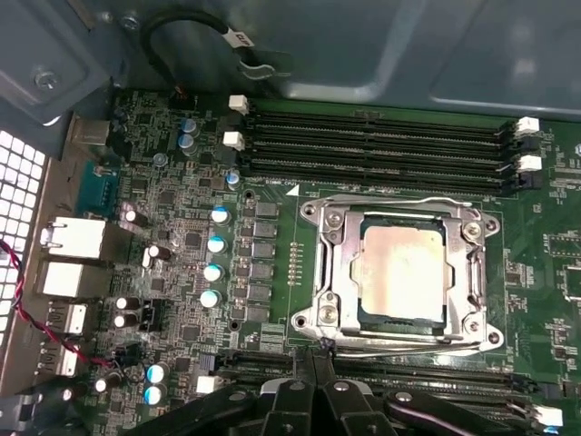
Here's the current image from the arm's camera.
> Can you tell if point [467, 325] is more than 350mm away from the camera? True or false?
False.
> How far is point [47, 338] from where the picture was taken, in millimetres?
I'd say 162mm.
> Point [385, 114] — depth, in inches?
Roughly 7.8in from the viewpoint.
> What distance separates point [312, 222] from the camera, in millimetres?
Its depth is about 186mm.
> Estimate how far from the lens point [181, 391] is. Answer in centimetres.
Approximately 17.1cm.
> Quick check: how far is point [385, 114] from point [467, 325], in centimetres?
That's roughly 11.7cm.
